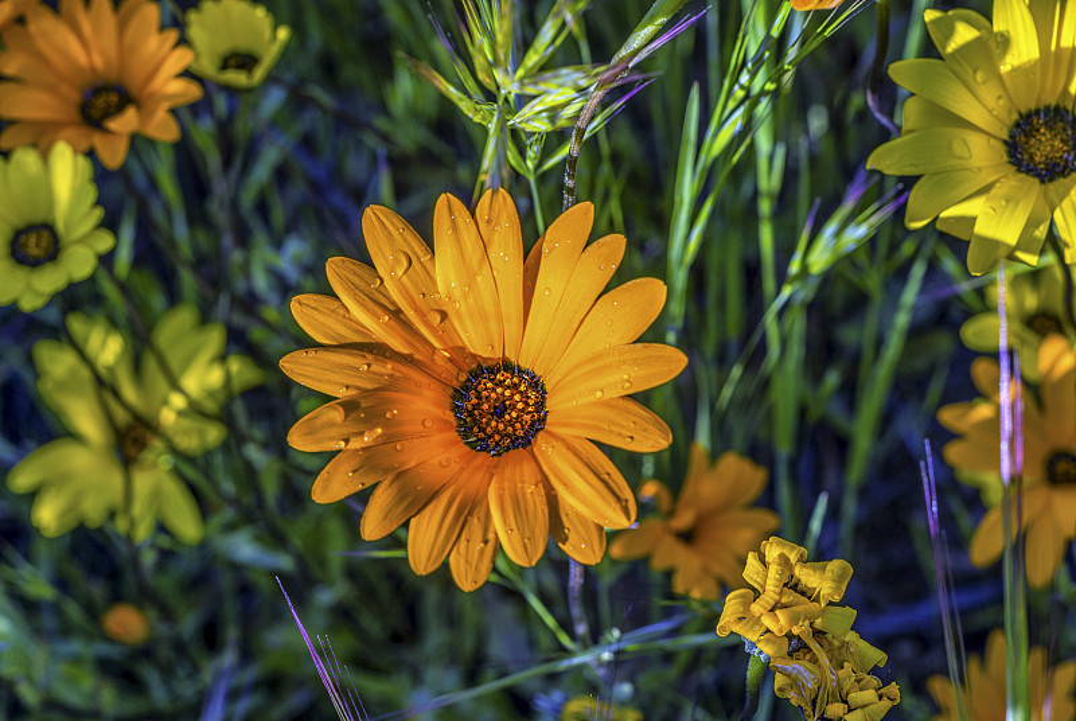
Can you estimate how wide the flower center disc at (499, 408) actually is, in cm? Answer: 1.4 centimetres.
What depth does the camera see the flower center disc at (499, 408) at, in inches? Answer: 6.9 inches.
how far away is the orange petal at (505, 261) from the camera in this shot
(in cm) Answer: 16.2 centimetres.
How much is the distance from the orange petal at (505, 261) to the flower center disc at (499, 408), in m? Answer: 0.025 metres.
